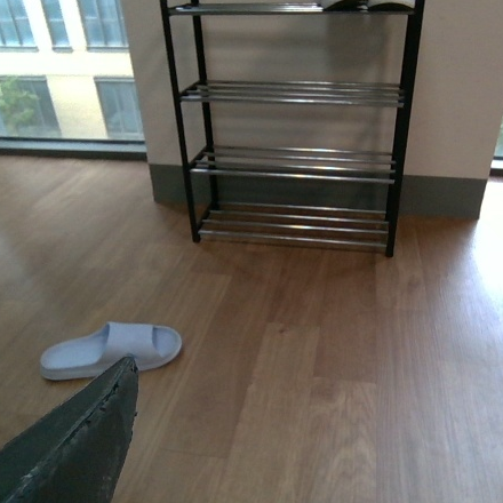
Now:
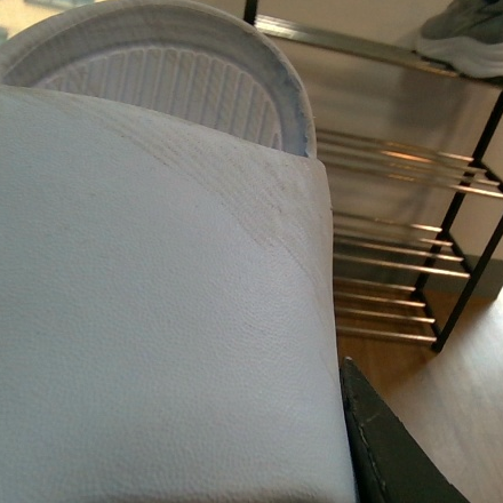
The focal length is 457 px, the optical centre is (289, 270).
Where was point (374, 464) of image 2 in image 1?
on the gripper
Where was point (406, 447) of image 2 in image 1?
on the gripper
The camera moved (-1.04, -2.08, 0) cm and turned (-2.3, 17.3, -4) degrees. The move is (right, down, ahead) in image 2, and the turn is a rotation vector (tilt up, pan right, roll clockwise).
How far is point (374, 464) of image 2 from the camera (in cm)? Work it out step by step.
Same point in image 1: it moves with the camera, so can't triangulate
Depth ≈ 6.6 cm
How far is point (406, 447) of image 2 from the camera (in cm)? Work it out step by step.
Same point in image 1: it moves with the camera, so can't triangulate
Depth ≈ 7.0 cm
